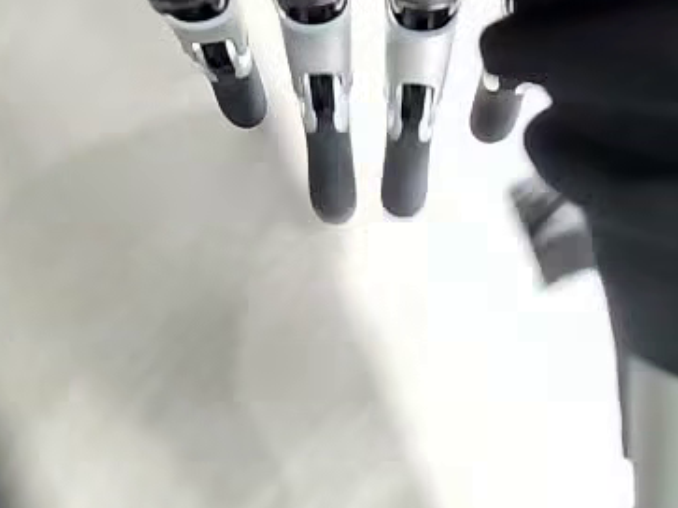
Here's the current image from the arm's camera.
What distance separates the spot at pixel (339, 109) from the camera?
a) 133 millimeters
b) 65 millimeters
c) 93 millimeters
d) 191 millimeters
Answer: a) 133 millimeters
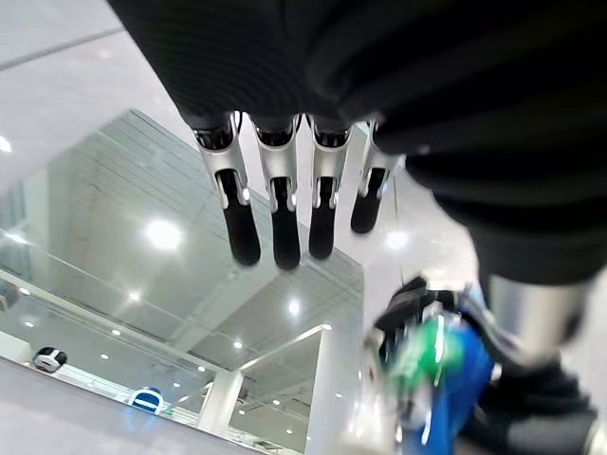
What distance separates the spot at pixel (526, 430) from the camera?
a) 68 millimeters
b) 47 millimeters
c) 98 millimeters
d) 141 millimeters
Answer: d) 141 millimeters
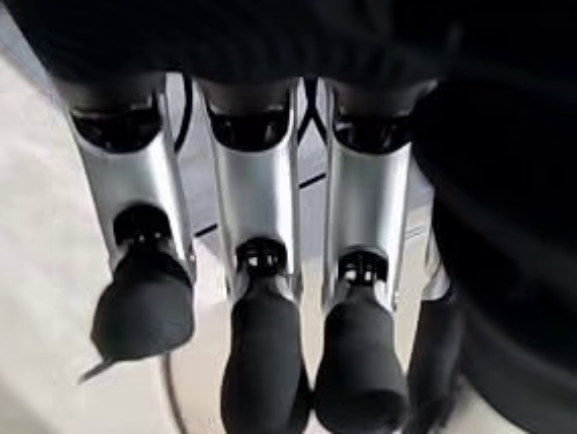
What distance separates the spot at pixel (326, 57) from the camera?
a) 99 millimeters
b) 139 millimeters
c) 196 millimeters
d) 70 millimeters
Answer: d) 70 millimeters
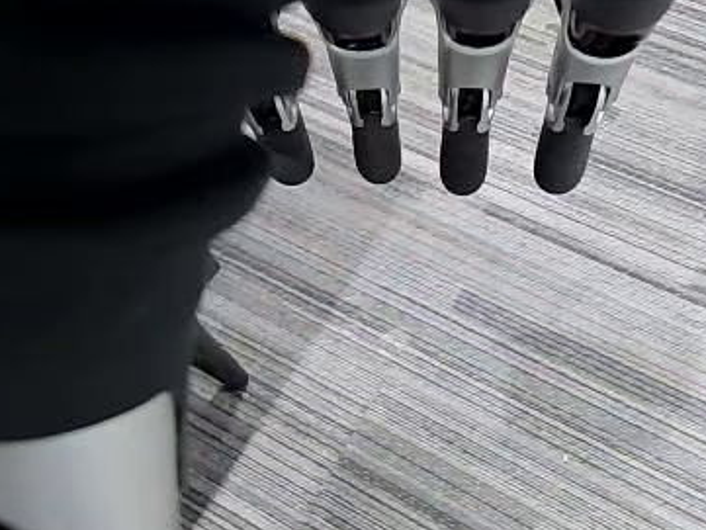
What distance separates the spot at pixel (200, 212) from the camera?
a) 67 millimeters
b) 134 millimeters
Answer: a) 67 millimeters
